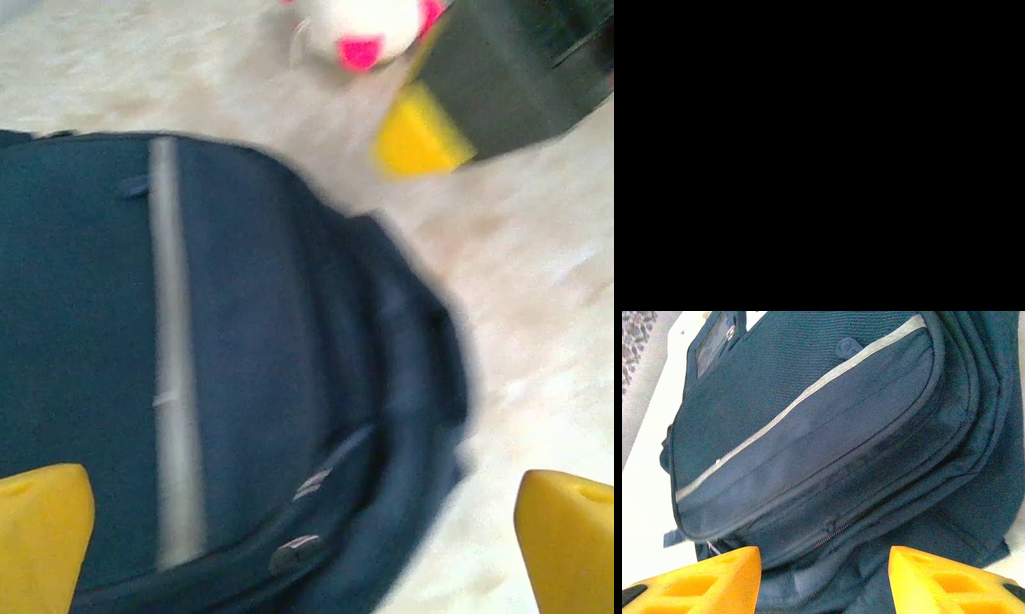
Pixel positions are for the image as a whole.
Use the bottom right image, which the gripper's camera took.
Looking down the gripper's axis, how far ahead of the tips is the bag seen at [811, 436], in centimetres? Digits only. 7.3
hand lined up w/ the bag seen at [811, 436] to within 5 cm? Yes
